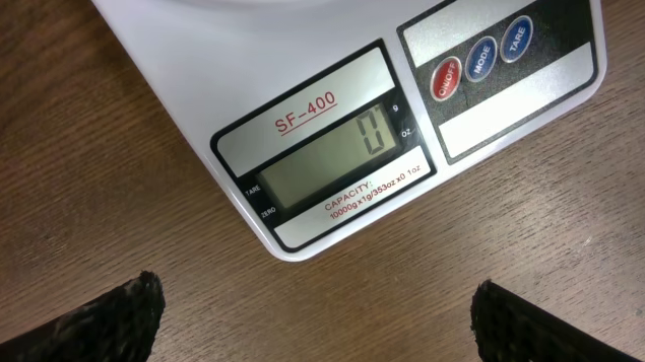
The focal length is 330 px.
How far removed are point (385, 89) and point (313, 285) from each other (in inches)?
3.72

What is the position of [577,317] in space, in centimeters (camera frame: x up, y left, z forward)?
(-7.5, -14.0, 17.8)

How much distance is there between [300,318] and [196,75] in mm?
118

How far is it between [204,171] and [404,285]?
10.7cm

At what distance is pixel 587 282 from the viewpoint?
0.17m

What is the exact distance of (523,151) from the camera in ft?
0.49

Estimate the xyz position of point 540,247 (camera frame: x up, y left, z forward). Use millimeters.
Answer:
(-34, -110, 165)

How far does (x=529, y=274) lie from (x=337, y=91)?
0.14 meters

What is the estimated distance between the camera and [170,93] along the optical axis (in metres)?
0.11

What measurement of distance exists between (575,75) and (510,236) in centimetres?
7.7

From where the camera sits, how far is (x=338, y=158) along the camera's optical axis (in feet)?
0.40

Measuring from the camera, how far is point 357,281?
0.16 m

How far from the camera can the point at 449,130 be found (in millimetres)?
126

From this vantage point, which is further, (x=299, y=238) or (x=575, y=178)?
(x=575, y=178)

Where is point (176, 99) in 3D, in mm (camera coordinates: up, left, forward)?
(26, 47, 107)

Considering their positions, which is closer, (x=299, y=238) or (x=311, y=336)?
(x=299, y=238)

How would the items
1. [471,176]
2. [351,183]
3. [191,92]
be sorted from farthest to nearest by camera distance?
[471,176] > [351,183] > [191,92]

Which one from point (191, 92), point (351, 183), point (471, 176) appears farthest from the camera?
point (471, 176)

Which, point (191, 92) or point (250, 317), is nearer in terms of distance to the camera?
point (191, 92)

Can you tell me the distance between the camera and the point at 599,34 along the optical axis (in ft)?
0.40

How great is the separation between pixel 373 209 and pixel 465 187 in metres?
0.05

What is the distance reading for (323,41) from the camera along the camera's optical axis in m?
0.11

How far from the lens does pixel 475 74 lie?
0.393 feet
